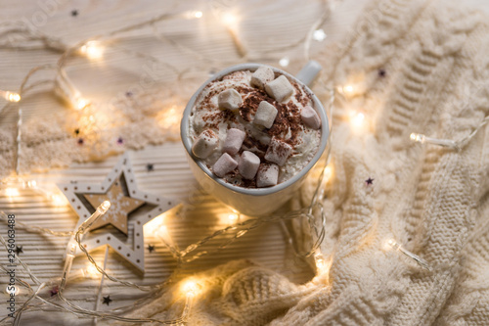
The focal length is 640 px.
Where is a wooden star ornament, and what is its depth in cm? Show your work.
Position in the image: (118, 212)
Edge pixels: (71, 181), (144, 246)
Size in pixels = √((144 − 71)² + (246 − 181)²) = 98 px
Physical size ≈ 7.0 cm
Distance = focal length × physical size / size in pixels = 640 × 7.0 / 98 = 45.7 cm
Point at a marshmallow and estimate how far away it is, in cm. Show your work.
Position in the image: (278, 152)
Edge pixels: (270, 161), (285, 143)
Size in pixels = √((285 − 270)² + (161 − 143)²) = 23 px
Physical size ≈ 1.4 cm
Distance = focal length × physical size / size in pixels = 640 × 1.4 / 23 = 39.0 cm
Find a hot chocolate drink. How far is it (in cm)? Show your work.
Position in the image: (254, 127)
Edge pixels: (189, 124), (320, 130)
Size in pixels = √((320 − 189)² + (130 − 124)²) = 131 px
Physical size ≈ 8.1 cm
Distance = focal length × physical size / size in pixels = 640 × 8.1 / 131 = 39.6 cm
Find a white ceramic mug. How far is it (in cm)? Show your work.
Position in the image: (254, 196)
Edge pixels: (225, 204), (311, 61)
Size in pixels = √((311 − 225)² + (204 − 61)²) = 167 px
Physical size ≈ 10.5 cm
Distance = focal length × physical size / size in pixels = 640 × 10.5 / 167 = 40.2 cm
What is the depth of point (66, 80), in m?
0.493
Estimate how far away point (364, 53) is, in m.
0.494
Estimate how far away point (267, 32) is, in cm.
51.9
